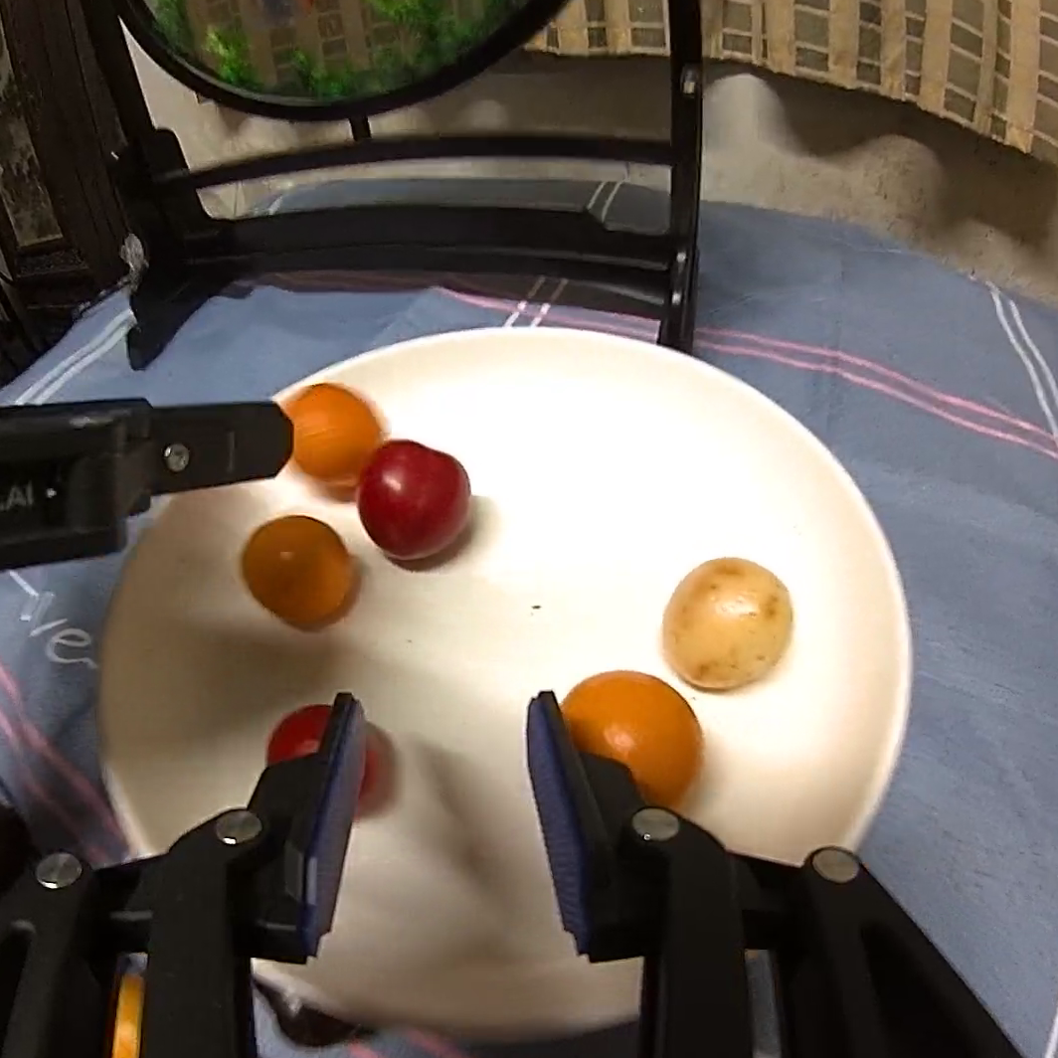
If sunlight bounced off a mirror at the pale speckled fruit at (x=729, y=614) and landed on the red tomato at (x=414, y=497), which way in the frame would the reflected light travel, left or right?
Left

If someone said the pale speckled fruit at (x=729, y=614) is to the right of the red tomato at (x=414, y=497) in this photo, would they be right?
Yes

